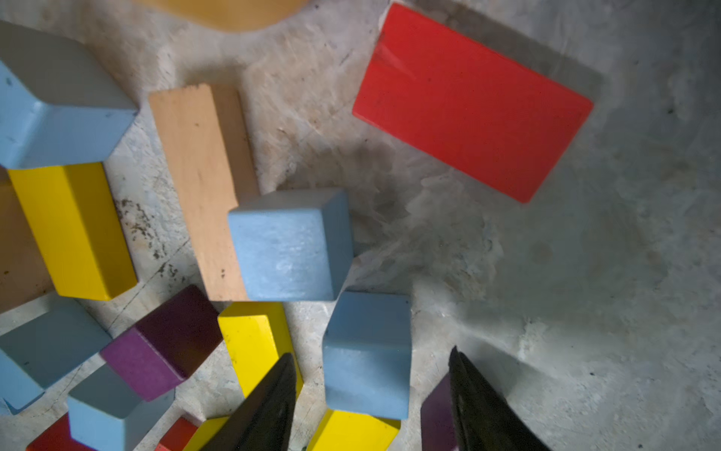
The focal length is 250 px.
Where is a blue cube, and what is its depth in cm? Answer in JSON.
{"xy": [68, 113], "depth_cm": 8.0}
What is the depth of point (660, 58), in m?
0.073
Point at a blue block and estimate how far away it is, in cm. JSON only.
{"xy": [366, 339], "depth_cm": 8.5}
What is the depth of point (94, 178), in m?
0.106
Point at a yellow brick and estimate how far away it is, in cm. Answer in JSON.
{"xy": [76, 262], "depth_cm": 11.0}
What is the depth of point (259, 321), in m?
0.108
